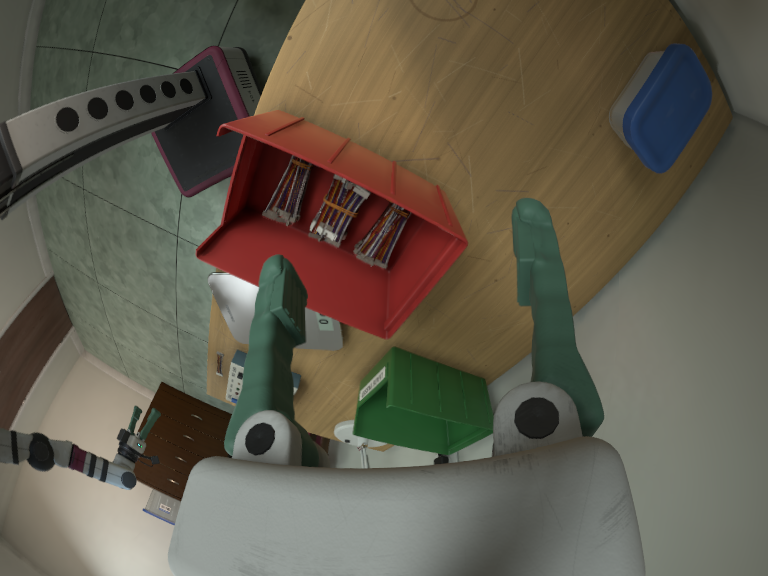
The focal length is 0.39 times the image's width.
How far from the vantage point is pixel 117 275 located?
1.45 metres

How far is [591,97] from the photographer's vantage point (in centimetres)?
24.7

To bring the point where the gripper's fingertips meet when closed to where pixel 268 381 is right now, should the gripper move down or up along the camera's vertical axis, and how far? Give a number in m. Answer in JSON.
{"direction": "down", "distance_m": 0.046}

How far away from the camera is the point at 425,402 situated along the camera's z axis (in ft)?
1.53

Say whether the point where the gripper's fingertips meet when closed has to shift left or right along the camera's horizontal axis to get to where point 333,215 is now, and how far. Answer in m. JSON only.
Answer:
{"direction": "left", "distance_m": 0.068}

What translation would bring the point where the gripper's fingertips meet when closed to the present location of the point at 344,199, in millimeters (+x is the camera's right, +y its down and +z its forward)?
(-53, -85, 199)

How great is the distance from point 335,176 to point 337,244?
90mm

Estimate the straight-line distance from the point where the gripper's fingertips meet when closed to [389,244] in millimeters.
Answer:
237

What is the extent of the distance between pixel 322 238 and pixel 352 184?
82 millimetres

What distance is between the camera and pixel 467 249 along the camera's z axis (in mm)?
399

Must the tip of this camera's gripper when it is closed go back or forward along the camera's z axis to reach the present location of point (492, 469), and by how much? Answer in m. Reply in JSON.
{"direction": "back", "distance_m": 0.098}

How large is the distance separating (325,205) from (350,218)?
0.03 m

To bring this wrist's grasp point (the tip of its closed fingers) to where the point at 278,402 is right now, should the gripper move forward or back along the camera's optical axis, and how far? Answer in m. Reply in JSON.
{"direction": "back", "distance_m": 0.052}

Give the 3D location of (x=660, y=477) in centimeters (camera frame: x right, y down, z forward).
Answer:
(35.9, 24.6, 21.1)

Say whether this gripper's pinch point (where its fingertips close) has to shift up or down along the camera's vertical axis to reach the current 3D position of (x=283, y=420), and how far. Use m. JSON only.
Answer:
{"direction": "down", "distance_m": 0.050}

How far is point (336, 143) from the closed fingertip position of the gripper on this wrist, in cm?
20.0

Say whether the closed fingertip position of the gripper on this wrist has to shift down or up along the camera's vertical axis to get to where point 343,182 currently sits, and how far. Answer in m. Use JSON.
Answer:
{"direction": "up", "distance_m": 0.100}

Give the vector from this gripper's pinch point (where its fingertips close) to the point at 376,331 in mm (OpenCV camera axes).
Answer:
(-16, 66, 200)

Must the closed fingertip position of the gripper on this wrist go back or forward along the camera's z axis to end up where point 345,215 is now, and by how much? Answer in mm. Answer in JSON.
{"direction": "forward", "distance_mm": 213}

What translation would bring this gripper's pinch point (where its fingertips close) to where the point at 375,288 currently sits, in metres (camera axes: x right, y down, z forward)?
(-0.018, 0.018, 0.251)
